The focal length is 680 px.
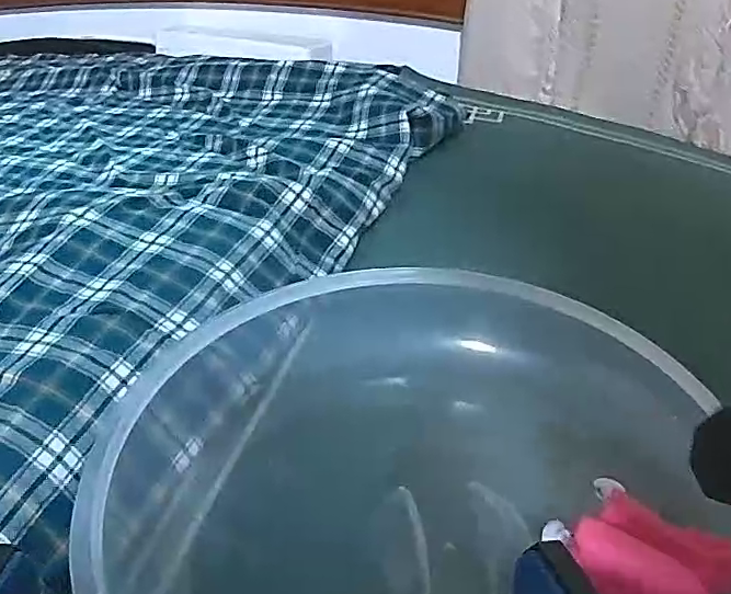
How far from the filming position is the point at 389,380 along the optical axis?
26.5 cm

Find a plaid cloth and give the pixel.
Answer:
(79, 208)

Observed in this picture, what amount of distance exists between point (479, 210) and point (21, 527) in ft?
1.024

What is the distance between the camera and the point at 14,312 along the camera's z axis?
0.762 feet

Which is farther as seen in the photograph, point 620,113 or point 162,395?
point 620,113

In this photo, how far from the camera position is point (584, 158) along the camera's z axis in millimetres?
496

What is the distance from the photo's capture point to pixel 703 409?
225mm

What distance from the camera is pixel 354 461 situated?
23.3 cm

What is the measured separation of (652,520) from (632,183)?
33.8cm

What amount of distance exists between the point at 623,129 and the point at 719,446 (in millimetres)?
504

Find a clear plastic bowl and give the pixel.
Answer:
(156, 427)

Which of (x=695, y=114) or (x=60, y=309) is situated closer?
(x=60, y=309)

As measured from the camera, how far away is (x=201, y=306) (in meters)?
0.259

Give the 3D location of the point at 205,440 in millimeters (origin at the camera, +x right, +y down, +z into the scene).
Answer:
(-57, 51, 232)

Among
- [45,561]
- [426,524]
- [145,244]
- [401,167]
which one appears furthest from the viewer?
[401,167]

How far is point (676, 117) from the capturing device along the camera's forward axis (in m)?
0.551

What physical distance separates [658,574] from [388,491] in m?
0.095

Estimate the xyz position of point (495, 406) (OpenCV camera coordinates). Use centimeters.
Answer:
(5.2, 4.2, 25.9)

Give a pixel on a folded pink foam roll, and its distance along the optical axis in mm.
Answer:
[654, 562], 173 mm

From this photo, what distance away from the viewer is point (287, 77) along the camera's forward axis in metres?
0.477
